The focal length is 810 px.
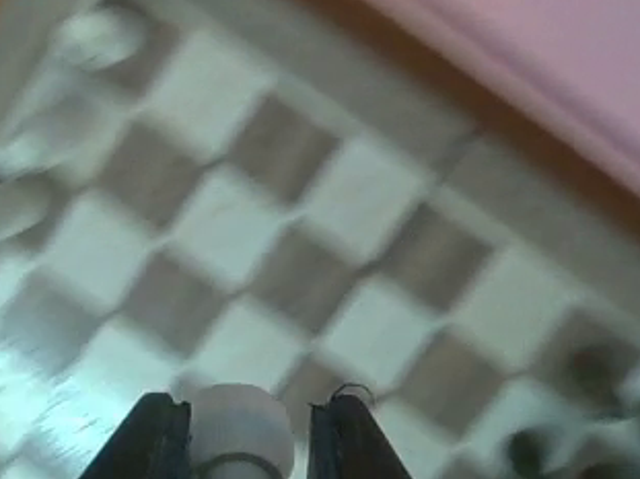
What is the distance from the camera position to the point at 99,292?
25.9cm

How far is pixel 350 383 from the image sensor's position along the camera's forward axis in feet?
0.878

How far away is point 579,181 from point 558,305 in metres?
0.042

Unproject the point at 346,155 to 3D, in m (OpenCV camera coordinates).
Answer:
(0.008, -0.027, 0.252)

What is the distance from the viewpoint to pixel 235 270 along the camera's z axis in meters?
0.259

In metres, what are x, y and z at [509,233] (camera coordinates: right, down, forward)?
(0.059, -0.002, 0.259)

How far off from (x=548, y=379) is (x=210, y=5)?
16.0 cm

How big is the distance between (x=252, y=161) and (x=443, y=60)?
0.242 feet

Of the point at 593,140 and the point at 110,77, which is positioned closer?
the point at 110,77

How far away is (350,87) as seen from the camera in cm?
24.8

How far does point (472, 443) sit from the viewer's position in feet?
0.900

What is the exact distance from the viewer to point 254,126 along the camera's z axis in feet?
0.817

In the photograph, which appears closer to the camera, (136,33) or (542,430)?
(136,33)

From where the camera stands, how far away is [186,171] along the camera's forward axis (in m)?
0.252

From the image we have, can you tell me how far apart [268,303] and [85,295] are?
0.059 m

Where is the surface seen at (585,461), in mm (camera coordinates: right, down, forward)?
(85, 71, 278)

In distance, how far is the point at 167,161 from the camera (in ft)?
0.823

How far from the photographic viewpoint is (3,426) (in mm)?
268

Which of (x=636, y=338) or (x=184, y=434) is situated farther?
(x=636, y=338)

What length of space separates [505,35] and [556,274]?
79 mm

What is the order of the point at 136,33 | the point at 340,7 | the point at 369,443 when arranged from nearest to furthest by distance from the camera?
the point at 369,443
the point at 136,33
the point at 340,7

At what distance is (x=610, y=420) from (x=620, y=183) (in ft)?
0.251

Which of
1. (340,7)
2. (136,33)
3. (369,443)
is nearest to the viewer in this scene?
(369,443)
